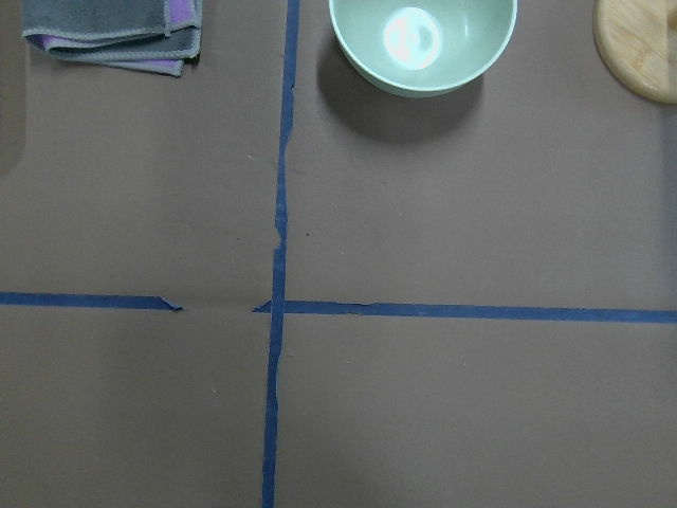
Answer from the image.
| camera range to pixel (x=273, y=192) (inches) | 15.2 |
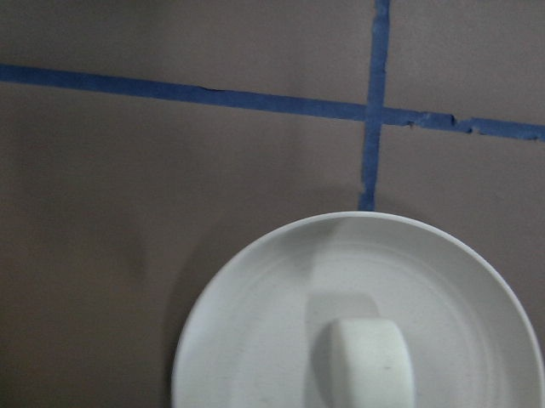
| camera range to pixel (x=322, y=138) (inches) | 9.2 |
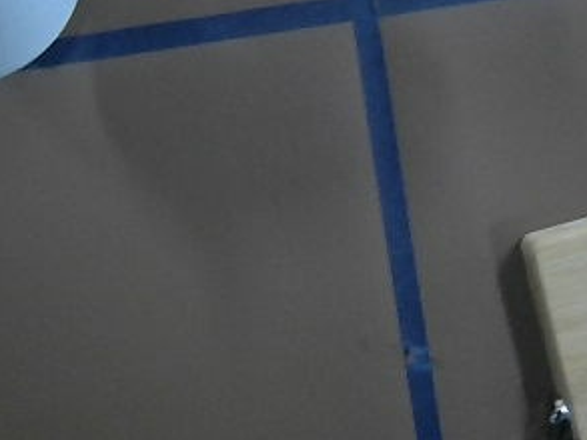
| camera range to pixel (x=327, y=313) (inches) | 13.9 |
